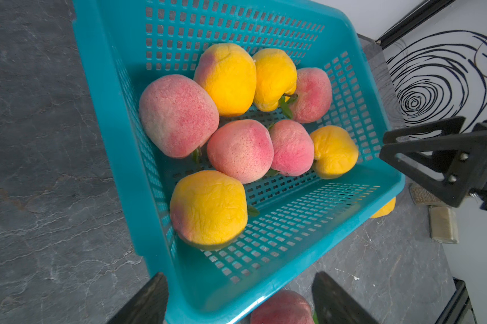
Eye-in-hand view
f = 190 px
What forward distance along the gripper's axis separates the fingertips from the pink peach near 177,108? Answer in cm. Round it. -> approximately 11 centimetres
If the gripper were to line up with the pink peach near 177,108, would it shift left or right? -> left
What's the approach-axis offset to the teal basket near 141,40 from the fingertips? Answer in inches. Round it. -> approximately 6 inches
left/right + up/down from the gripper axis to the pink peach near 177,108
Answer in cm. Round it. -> left by 5 centimetres; up by 6 centimetres
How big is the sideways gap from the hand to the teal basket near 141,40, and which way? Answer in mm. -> left by 96 millimetres
